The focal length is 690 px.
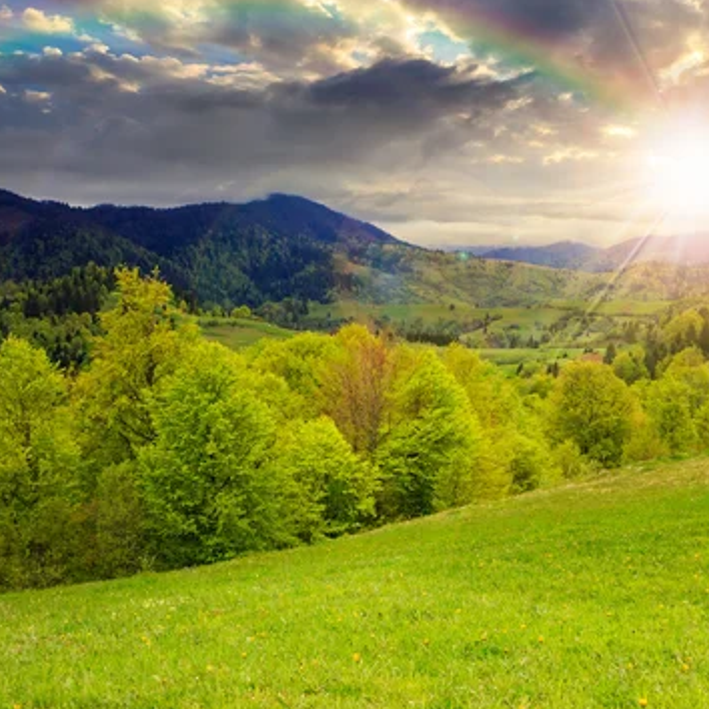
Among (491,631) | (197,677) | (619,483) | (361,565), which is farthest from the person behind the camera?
(619,483)

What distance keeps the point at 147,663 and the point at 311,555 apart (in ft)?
76.3

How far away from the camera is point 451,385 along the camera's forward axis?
60.1 metres

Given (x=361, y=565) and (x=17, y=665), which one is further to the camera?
(x=361, y=565)

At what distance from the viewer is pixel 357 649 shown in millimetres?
12486

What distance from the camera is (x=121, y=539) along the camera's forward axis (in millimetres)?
45607

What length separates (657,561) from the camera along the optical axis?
21577 millimetres

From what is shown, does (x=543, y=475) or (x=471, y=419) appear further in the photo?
(x=543, y=475)

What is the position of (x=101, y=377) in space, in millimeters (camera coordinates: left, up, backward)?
(16113, -1564, -44329)

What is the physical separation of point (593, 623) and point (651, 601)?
329cm

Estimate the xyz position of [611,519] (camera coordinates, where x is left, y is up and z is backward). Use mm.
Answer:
(-11624, -7519, -30834)

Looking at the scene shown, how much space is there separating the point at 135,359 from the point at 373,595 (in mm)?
30035

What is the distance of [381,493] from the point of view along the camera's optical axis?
59.1 m

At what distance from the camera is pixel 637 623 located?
45.3 feet

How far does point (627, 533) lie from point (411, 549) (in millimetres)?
9498

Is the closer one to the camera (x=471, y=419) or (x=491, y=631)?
(x=491, y=631)

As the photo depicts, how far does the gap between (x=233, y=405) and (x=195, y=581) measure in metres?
16.3

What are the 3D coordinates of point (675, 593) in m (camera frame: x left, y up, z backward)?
(-8.02, -6.00, -16.96)

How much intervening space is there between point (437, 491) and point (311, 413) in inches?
606

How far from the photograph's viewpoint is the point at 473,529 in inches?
1369

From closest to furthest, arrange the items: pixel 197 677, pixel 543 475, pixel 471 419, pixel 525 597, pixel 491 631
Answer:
pixel 197 677 → pixel 491 631 → pixel 525 597 → pixel 471 419 → pixel 543 475

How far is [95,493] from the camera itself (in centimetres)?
4841

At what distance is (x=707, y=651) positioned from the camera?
445 inches
